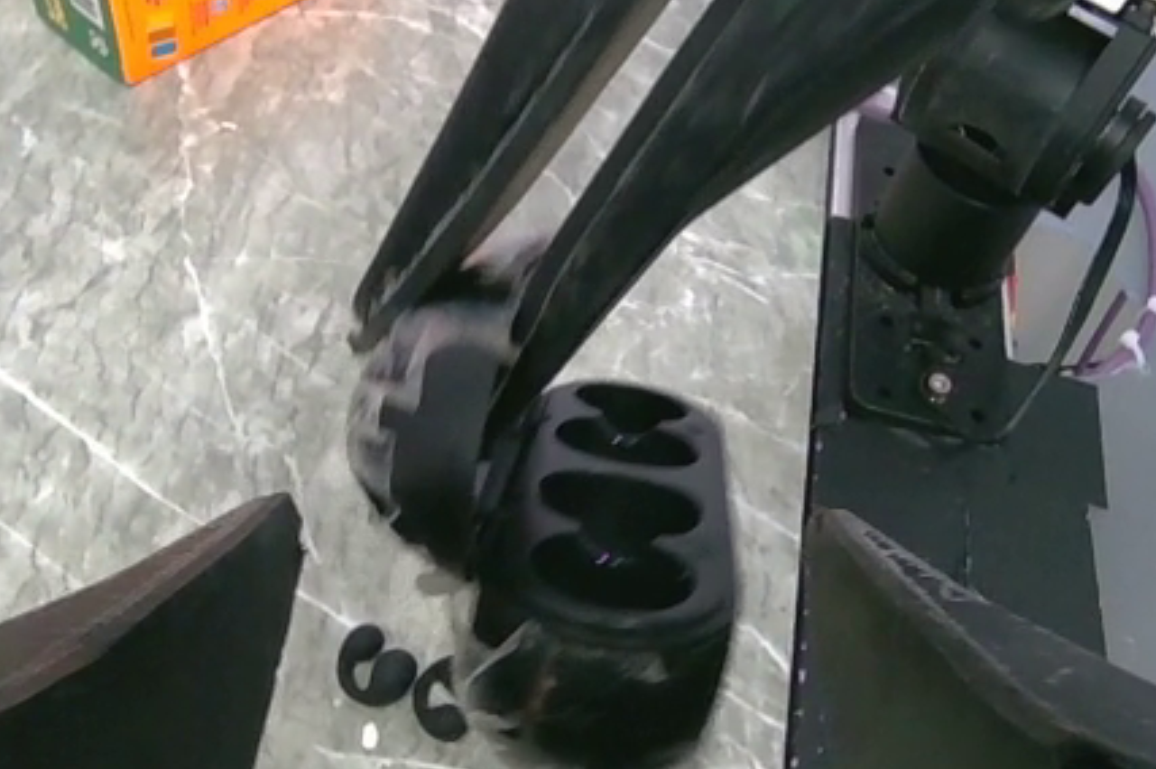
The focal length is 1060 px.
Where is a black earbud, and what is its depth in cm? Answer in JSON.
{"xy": [364, 645], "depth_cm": 34.4}
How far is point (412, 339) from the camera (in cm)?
9.1
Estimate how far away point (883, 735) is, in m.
0.106
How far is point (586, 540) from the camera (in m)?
0.098
